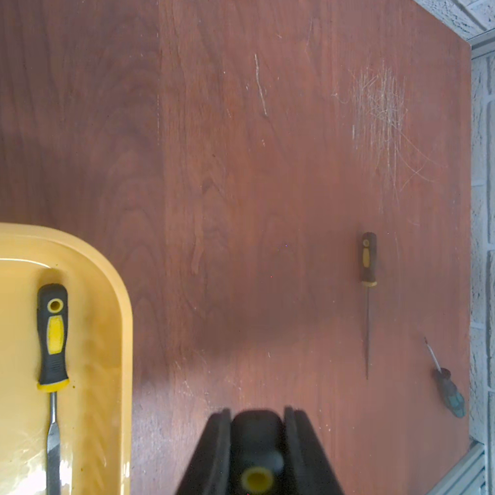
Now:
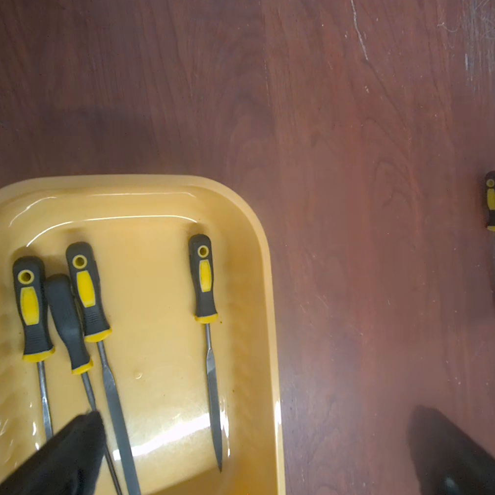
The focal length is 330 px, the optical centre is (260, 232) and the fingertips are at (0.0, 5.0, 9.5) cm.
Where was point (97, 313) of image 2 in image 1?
out of view
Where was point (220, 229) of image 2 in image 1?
[82, 278]
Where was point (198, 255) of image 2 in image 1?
[48, 310]
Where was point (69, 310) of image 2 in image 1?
out of view
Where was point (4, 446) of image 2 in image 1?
out of view
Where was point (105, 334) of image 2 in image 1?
out of view
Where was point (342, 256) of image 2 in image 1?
[225, 308]
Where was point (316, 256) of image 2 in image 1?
[197, 308]
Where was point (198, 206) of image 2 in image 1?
[56, 252]
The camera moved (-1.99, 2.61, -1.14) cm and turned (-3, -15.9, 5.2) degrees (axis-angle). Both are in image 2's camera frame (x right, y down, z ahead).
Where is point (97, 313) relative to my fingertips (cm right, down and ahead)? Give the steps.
Match in image 1: out of view, so can't triangulate
Estimated depth ≈ 22.1 cm
Right of the camera ≈ -10.9 cm
Down from the camera ≈ 5.1 cm
From the fingertips = (right, down, depth) - fingertips = (-10.9, 5.1, 22.1) - (0.0, 5.0, 9.5) = (-10.9, 0.1, 12.6) cm
Between the fingers? no
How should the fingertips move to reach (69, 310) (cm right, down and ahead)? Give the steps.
Match in image 1: out of view, so can't triangulate
Estimated depth ≈ 21.1 cm
Right of the camera ≈ -12.2 cm
Down from the camera ≈ 4.7 cm
From the fingertips = (right, down, depth) - fingertips = (-12.2, 4.7, 21.1) - (0.0, 5.0, 9.5) = (-12.2, -0.3, 11.6) cm
Between the fingers? no
